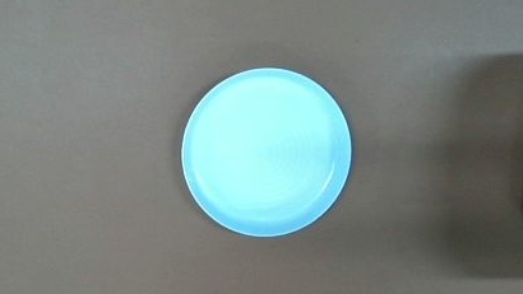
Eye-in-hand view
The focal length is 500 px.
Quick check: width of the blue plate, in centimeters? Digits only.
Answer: 18.5
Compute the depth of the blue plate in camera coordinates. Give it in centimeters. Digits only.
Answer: 55.6
